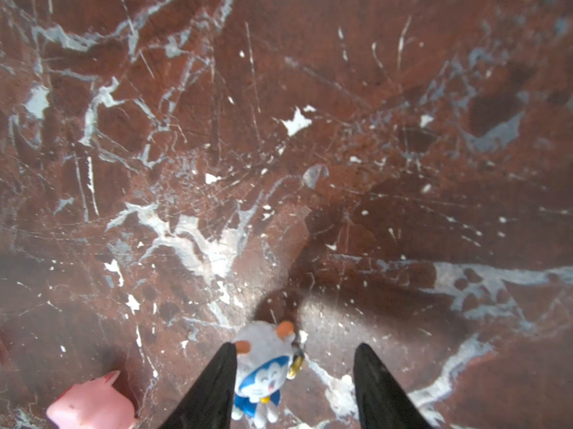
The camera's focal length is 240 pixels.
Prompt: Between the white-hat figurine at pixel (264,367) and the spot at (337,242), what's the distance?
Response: 59 mm

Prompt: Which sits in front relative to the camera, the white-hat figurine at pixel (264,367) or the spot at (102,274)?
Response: the white-hat figurine at pixel (264,367)

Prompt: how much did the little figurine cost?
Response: can't tell from the photo

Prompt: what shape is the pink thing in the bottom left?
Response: It's rounded, with a small pointed bit sticking up on top.

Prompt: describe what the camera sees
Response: A reddish-brown marbled surface with pale veins, a small white and blue figurine near two dark gripper fingers, and a pink object at the lower left.

